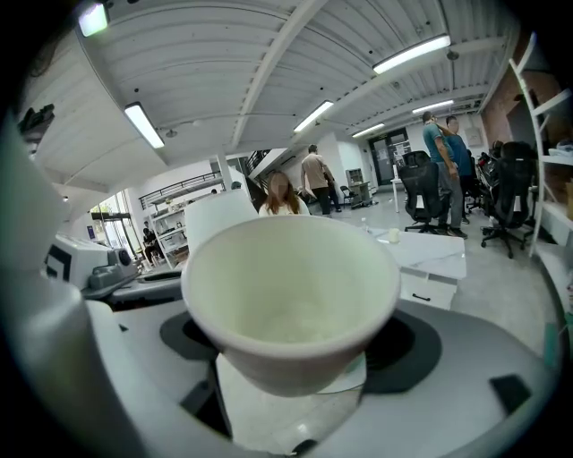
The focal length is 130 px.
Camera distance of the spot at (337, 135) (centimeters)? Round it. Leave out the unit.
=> 420
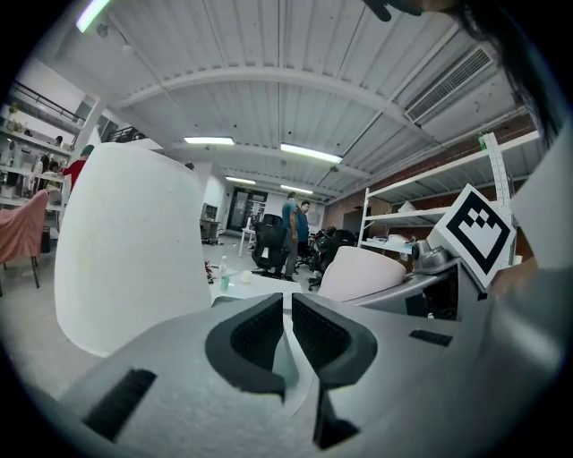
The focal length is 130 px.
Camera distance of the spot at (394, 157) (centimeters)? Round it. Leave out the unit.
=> 228
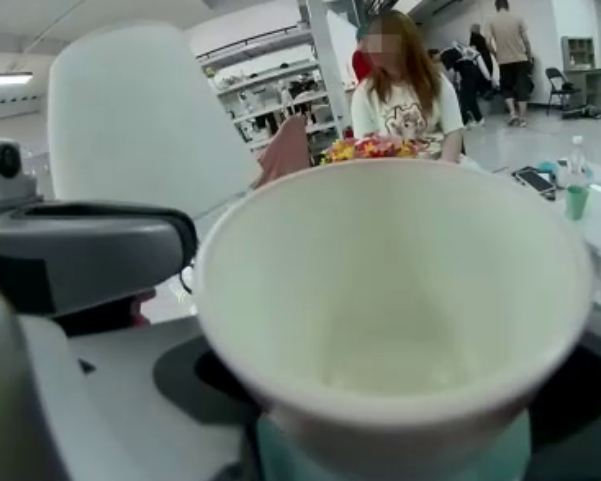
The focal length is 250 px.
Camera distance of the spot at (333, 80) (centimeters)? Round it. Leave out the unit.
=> 300
